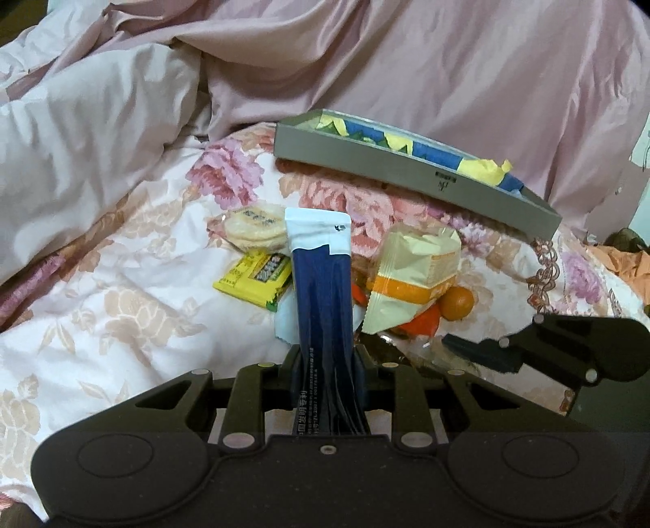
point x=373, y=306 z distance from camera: 21.1cm
